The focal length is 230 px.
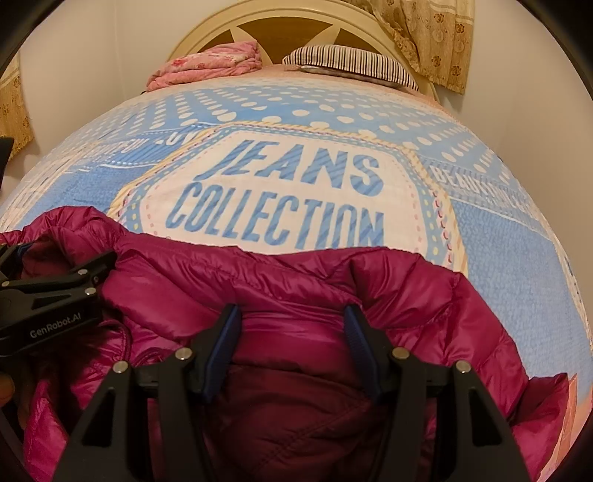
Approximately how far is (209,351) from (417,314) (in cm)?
10.1

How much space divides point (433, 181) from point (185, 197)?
0.880 feet

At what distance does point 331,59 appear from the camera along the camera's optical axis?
2.455 ft

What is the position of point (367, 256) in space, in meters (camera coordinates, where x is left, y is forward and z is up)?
(-0.041, 0.116, -0.001)

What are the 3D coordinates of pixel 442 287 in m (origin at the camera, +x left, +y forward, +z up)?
(-0.086, 0.105, -0.019)

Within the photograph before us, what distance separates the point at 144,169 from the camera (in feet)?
0.706

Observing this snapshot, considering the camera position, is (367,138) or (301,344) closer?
(301,344)

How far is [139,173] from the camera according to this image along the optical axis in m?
0.210

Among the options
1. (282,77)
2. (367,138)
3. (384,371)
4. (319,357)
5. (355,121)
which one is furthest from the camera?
(282,77)

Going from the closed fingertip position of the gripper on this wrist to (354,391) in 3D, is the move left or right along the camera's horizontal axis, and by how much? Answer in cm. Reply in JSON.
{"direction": "right", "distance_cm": 2.8}

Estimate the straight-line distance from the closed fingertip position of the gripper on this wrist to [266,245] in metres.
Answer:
0.050

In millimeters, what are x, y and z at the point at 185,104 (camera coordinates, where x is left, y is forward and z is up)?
(252, 421, 361)

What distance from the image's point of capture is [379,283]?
0.370 feet

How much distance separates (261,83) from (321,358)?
75.1 centimetres

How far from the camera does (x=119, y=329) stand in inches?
3.91

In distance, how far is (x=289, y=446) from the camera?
70 mm

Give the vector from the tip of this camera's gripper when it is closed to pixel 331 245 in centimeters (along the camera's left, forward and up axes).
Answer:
(-2.7, 2.4, 4.2)

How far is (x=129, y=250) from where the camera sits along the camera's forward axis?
0.122 m

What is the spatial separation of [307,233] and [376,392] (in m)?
0.116

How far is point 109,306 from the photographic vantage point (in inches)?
4.00

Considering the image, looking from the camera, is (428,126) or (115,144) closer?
(115,144)

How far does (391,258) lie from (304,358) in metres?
0.070

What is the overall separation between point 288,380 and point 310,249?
8.6cm

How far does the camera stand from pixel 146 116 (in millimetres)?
395

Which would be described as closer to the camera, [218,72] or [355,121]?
[355,121]

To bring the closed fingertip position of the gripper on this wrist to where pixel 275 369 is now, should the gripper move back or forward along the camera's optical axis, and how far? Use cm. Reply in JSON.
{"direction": "back", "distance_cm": 3.4}

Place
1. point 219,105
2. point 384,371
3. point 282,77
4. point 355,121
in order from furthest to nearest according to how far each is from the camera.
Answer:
1. point 282,77
2. point 219,105
3. point 355,121
4. point 384,371
